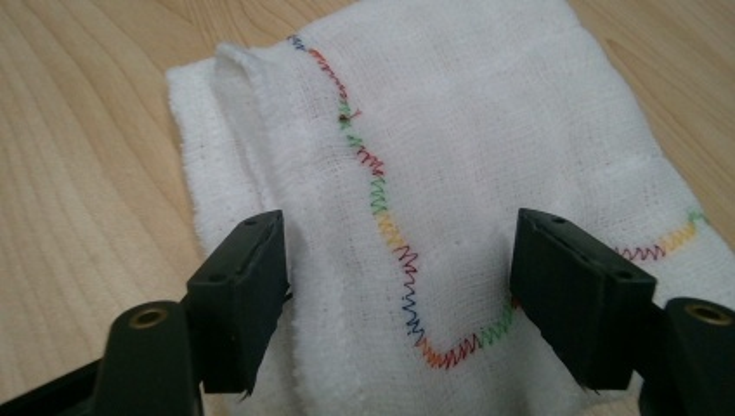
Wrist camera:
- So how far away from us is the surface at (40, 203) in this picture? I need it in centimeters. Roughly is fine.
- Looks like 12 cm.
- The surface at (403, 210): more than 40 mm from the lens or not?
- Yes.
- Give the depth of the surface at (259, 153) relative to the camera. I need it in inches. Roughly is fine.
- The depth is 4 in.
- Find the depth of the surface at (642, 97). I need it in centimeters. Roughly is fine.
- I'd say 16 cm.
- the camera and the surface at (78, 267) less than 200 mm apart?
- Yes.
